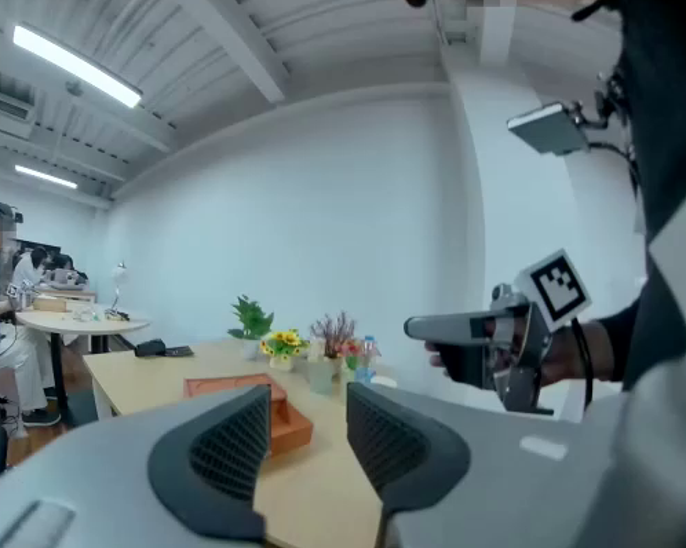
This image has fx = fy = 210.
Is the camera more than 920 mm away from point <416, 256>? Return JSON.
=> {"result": true}
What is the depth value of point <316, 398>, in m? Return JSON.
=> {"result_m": 0.616}
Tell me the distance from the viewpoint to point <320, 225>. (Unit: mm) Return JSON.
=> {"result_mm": 1475}
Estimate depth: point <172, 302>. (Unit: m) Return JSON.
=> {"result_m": 1.795}
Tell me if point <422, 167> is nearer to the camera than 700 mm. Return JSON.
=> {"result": false}
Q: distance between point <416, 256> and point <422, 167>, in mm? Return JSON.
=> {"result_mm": 624}
